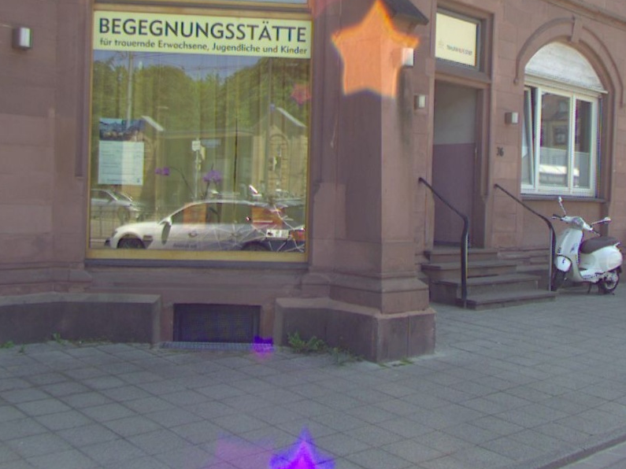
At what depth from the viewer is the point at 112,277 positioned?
706 centimetres

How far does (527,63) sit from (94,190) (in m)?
7.51

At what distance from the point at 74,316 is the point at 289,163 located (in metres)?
2.41

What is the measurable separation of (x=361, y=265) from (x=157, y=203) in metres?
2.17

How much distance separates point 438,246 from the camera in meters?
11.0

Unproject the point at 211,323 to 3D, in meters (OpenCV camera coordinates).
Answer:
(-0.95, 0.79, 7.22)

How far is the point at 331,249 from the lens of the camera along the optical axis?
287 inches

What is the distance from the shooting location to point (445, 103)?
12066mm

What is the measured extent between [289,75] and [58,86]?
2.29 m

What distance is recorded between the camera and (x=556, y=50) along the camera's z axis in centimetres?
1292

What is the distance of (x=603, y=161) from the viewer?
1423 centimetres

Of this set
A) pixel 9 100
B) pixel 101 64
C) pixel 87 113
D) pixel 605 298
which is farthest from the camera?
pixel 605 298

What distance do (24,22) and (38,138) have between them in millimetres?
971

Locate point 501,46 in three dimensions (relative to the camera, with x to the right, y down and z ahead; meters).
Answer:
(2.74, -2.66, 11.54)

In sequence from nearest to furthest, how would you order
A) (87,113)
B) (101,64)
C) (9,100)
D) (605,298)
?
(9,100), (87,113), (101,64), (605,298)

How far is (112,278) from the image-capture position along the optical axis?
7.04m

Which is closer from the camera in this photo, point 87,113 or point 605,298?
point 87,113

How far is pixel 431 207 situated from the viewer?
10.5m

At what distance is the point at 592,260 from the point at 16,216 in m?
8.74

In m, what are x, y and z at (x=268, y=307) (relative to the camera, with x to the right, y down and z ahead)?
(-0.42, 0.64, 7.14)

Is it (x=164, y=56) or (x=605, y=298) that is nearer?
(x=164, y=56)

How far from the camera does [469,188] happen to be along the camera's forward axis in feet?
38.6
